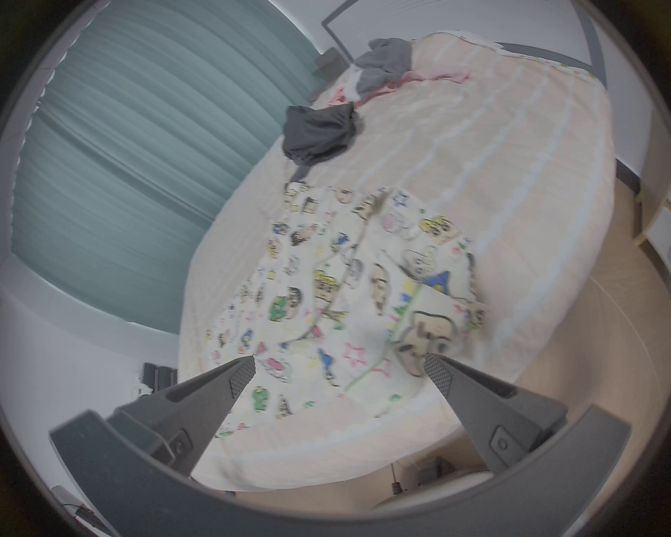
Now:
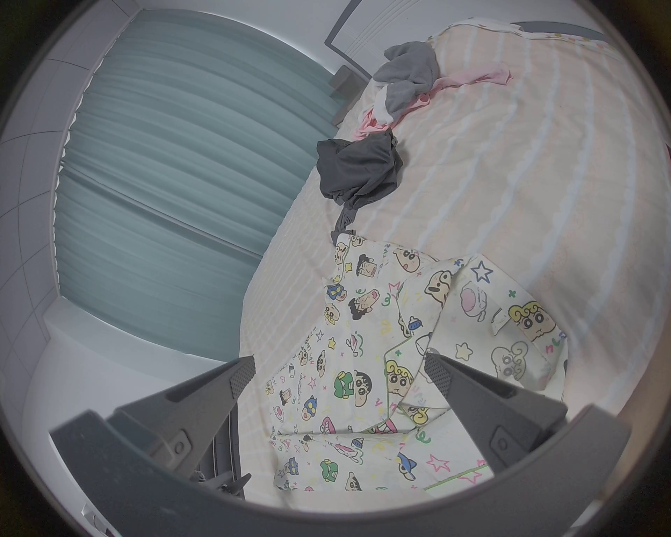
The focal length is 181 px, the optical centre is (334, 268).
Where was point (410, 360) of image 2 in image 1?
[337, 270]
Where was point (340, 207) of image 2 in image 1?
[297, 166]
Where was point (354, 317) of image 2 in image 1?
[294, 244]
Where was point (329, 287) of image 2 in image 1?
[275, 225]
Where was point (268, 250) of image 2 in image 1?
[222, 212]
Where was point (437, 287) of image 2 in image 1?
[362, 207]
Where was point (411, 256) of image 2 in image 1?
[347, 192]
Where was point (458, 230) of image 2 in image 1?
[388, 176]
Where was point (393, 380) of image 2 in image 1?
[321, 287]
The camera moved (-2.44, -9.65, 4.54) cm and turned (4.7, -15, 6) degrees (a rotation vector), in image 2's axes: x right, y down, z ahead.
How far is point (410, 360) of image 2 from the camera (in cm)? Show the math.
In image 1: (337, 270)
Lens distortion: too large to triangulate
Depth: about 20.4 cm
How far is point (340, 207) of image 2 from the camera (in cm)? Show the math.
In image 1: (297, 166)
Lens distortion: too large to triangulate
Depth: about 54.0 cm
